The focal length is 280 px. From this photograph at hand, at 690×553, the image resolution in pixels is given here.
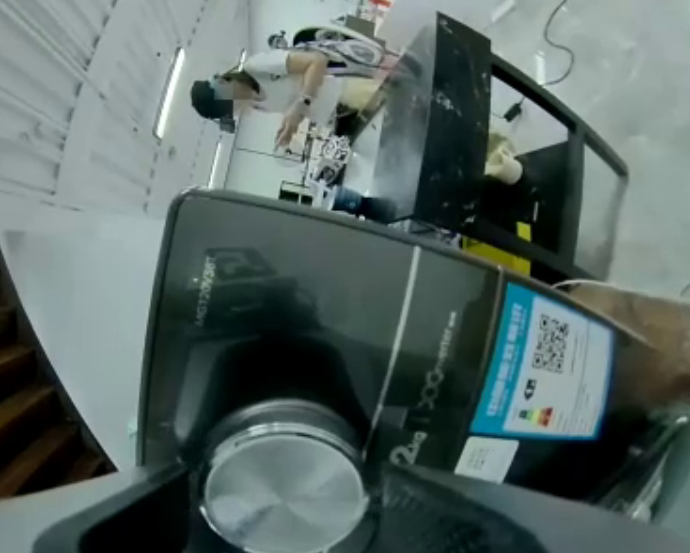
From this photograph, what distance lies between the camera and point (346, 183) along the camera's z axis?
1.19m

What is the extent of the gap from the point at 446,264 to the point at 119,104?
139.43 inches

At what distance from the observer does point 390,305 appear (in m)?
0.11

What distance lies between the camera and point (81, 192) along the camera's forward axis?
179.3cm

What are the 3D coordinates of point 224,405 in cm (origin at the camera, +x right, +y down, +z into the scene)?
(-4.4, 4.8, 9.2)

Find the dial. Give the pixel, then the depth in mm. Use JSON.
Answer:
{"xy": [284, 486], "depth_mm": 78}

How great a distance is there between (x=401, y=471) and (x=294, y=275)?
0.07 metres

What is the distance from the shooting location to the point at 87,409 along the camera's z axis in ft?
3.71

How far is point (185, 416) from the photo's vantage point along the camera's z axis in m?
0.09

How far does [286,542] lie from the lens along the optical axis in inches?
3.48

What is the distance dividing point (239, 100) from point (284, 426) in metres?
1.41

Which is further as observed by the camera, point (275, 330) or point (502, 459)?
point (502, 459)

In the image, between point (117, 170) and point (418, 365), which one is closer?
point (418, 365)

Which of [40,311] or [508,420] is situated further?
[40,311]

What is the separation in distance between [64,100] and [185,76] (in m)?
2.52

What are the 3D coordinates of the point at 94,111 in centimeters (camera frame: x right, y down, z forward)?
(-192.6, -147.3, 167.2)

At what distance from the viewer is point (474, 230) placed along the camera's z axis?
0.58 m

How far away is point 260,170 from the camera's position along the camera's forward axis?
612.5 cm
